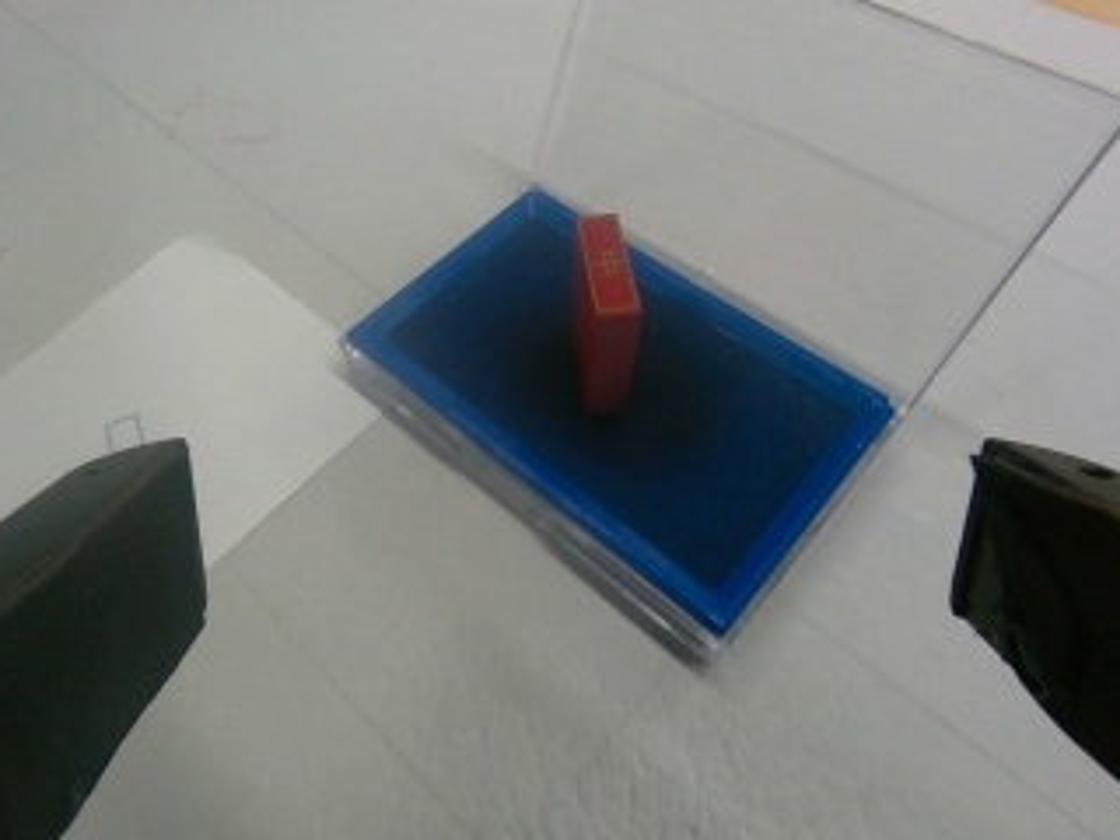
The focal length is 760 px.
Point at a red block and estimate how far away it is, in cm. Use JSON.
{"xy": [607, 302], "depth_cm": 17.3}
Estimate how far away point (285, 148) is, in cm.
29.6
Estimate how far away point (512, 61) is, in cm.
32.0
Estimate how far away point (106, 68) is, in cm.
33.1
